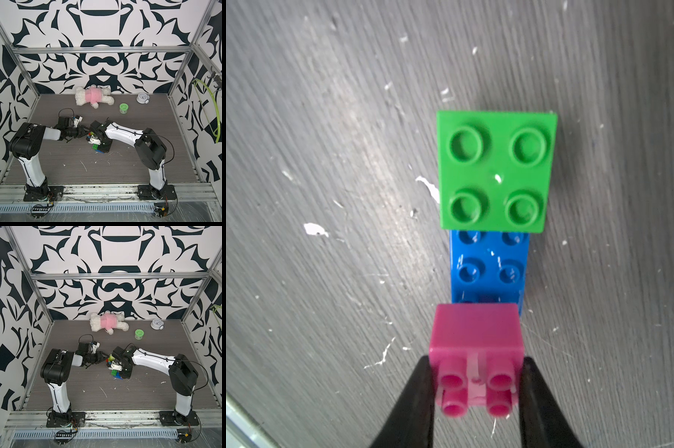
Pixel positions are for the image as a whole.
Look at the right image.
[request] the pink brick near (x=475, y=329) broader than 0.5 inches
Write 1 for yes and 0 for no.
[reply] 1
